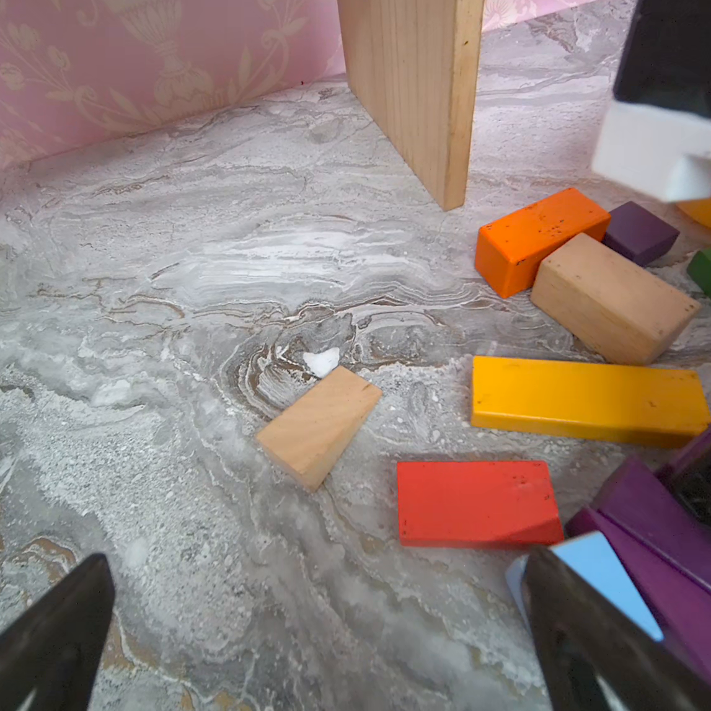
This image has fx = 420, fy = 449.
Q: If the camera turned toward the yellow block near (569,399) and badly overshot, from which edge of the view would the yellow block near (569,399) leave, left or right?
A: Left
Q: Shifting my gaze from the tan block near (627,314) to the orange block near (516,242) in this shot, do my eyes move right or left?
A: Left
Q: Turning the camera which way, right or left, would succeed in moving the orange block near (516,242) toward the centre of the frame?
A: Right
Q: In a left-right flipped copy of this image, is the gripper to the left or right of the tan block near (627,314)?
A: Right
